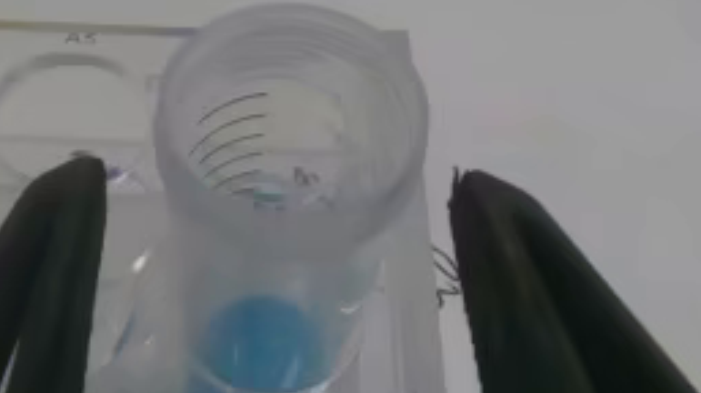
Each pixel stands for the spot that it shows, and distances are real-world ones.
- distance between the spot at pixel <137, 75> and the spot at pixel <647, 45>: 15.5 cm
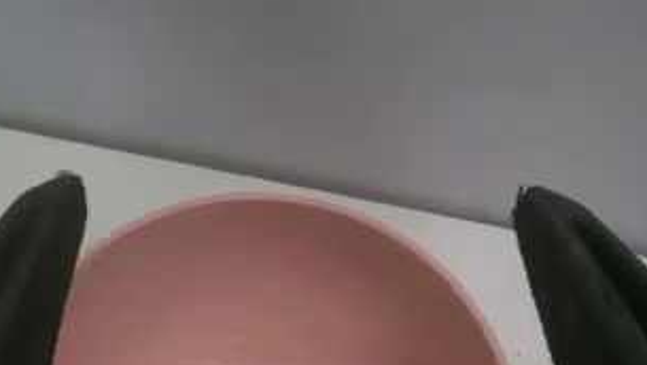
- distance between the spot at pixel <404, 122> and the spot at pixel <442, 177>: 3.6 cm
